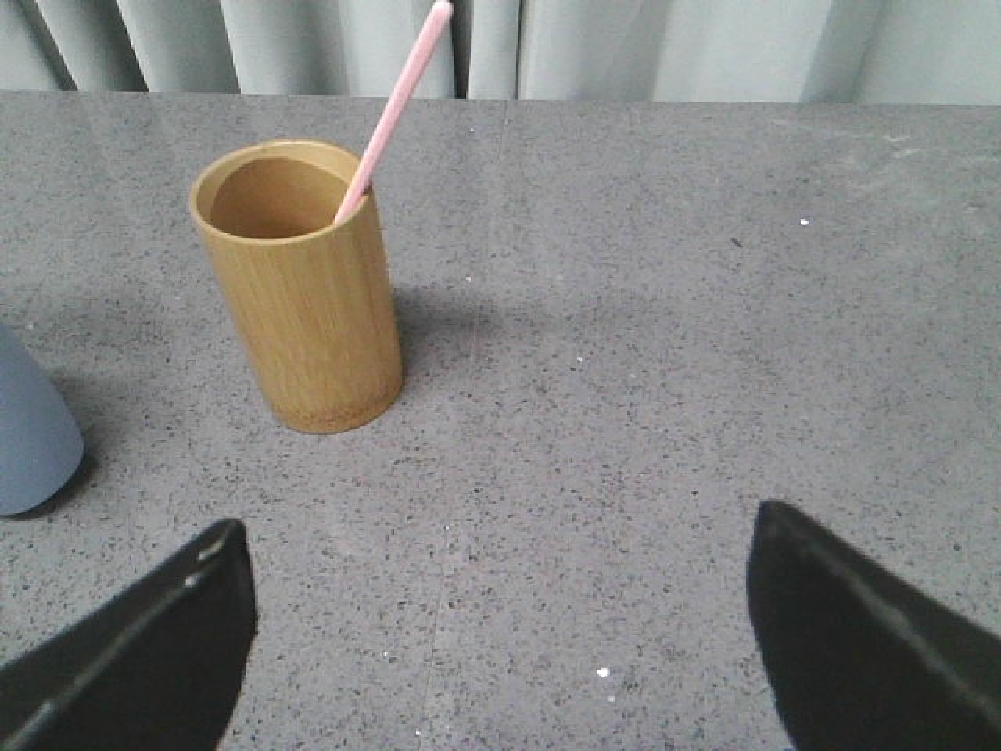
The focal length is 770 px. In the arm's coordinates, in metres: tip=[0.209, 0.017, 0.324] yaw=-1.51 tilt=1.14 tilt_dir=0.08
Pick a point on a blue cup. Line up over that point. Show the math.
Blue cup: pixel (39, 434)
Spot straight below the gripper: below the picture
Error right in the picture ~ -0.234 m
Error up in the picture ~ 0.176 m
Picture right, in the arm's axes = (cos(yaw), sin(yaw)) = (cos(-1.51), sin(-1.51)) = (0.061, -0.998)
Picture up, in the arm's axes = (-sin(yaw), cos(yaw)) = (0.998, 0.061)
Move = error right * picture right + error up * picture up = -0.234 * (0.061, -0.998) + 0.176 * (0.998, 0.061) = (0.161, 0.244) m
New position = tip + move = (0.209, 0.017) + (0.161, 0.244) = (0.370, 0.261) m
Length of the move = sqrt(0.161**2 + 0.244**2) = 0.292 m
Lined up already (within 0.02 m)? 0.292 >= 0.02, so no
